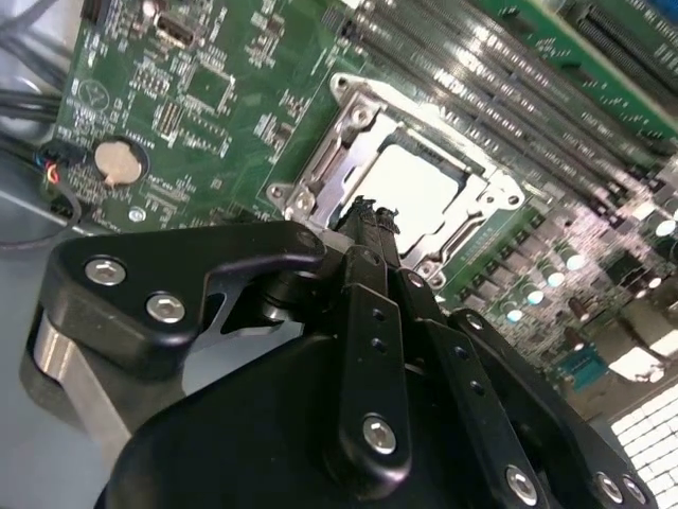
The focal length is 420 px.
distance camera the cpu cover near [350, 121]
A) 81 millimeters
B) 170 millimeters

B

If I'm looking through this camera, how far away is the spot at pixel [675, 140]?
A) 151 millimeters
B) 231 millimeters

A

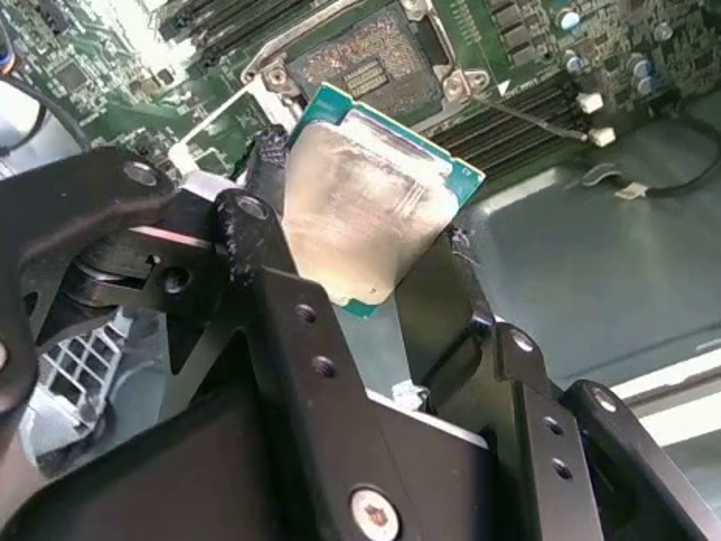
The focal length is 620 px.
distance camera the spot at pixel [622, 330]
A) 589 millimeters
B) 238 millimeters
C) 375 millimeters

B

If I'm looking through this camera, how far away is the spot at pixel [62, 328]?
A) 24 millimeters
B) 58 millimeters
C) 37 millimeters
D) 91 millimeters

D

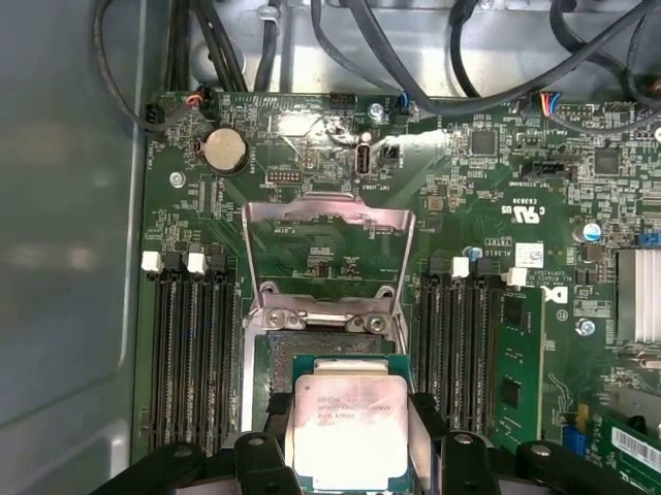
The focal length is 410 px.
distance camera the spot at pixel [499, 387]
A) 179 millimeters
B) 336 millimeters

A

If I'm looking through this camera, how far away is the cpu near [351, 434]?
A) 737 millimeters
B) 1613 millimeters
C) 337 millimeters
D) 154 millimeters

D

